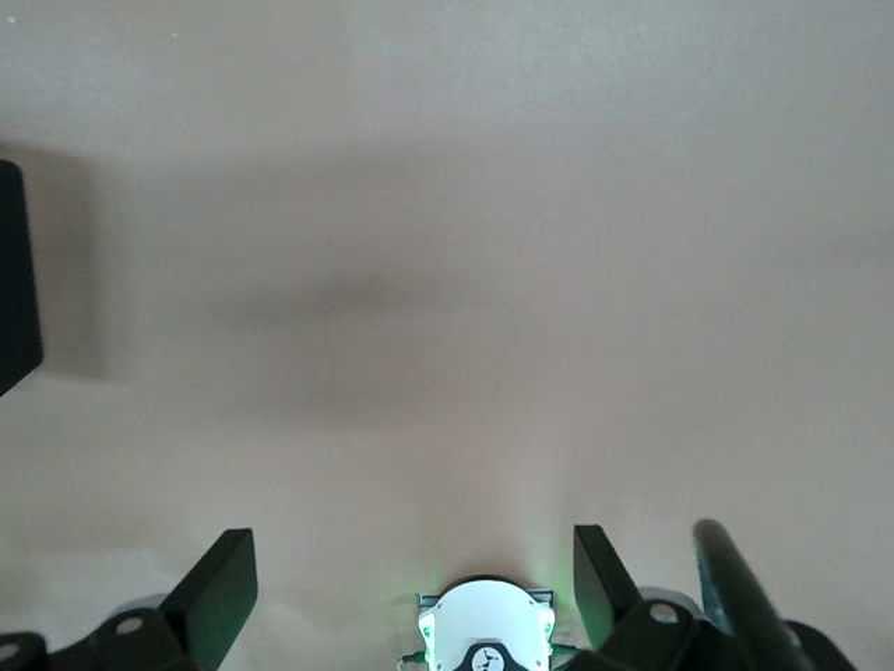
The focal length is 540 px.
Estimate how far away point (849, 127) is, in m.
0.49
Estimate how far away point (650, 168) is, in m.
0.51
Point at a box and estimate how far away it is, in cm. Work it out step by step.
Location: (16, 280)
Opposite edges: (21, 171), (21, 379)
Size in pixels = 379 − 171 = 208 px
Real size ≈ 21.3 cm
Distance from the camera = focal length × real size ÷ size in pixels = 540 × 21.3 ÷ 208 = 55.3 cm
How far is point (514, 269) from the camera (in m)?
0.55
